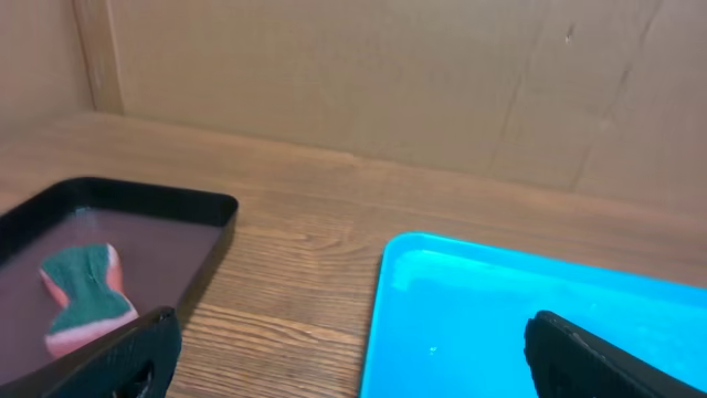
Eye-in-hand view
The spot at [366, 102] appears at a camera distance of 0.591 m.
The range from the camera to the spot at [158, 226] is 0.378 m.
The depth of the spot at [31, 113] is 0.567 m.
